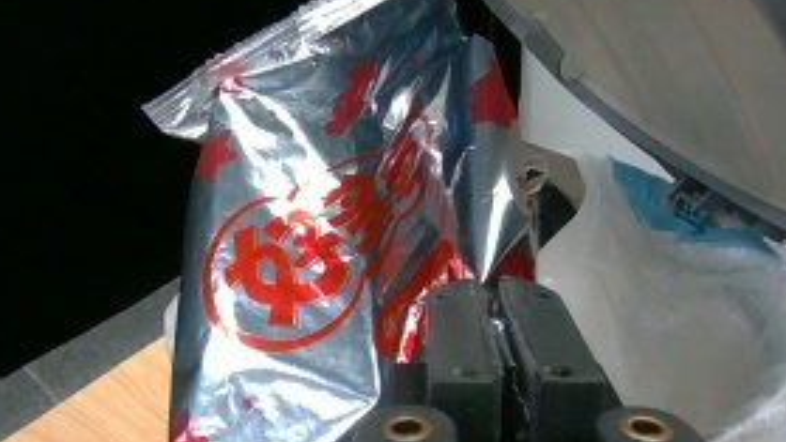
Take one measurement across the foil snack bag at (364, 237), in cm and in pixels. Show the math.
Actual size ≈ 7.3 cm
Edge pixels: (188, 246), (520, 230)
Apparent size = √((520 − 188)² + (246 − 230)²) = 332 px
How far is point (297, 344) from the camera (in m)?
0.127
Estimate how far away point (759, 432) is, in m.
0.164
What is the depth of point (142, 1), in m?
1.185
